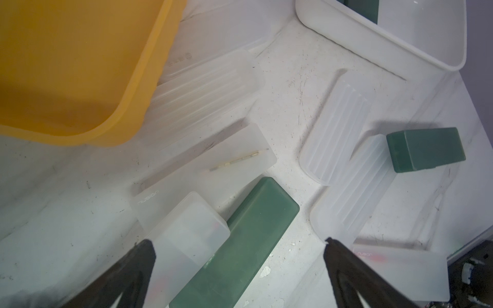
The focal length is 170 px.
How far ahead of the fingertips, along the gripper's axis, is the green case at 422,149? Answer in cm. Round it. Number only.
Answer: 21
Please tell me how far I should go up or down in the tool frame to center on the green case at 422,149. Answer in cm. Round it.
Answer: 5 down
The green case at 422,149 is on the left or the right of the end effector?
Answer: right
